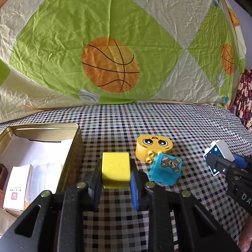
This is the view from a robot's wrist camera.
depth order the spot at 96,229 vs the blue bear brick at 165,170 - farther	blue bear brick at 165,170
the yellow face brick at 152,148 depth (from camera) (cm)	17.9
the plain yellow brick at 115,169 vs the open gold tin at 72,152 nearer	plain yellow brick
